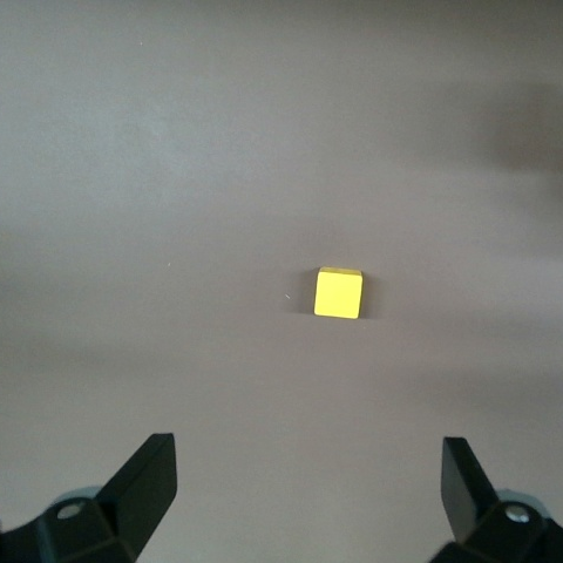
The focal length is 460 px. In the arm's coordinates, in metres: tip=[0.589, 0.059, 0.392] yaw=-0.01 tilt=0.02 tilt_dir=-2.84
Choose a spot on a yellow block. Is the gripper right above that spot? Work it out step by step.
Yellow block: pixel (340, 293)
Where the gripper would land: (337, 297)
Gap right in the picture ≈ 0.004 m
Gap up in the picture ≈ 0.005 m
Picture right, in the arm's axes = (cos(yaw), sin(yaw)) = (cos(-0.01), sin(-0.01)) = (1.000, -0.010)
Picture up, in the arm's axes = (-sin(yaw), cos(yaw)) = (0.010, 1.000)
Move = gap right · picture right + gap up · picture up = 0.004 · (1.000, -0.010) + 0.005 · (0.010, 1.000) = (0.004, 0.005) m
Target = tip + move = (0.589, 0.059) + (0.004, 0.005) = (0.593, 0.064) m
Length of the move = √(0.004² + 0.005²) = 0.006 m
Lined up (within 0.02 m)? 0.006 < 0.02, so yes
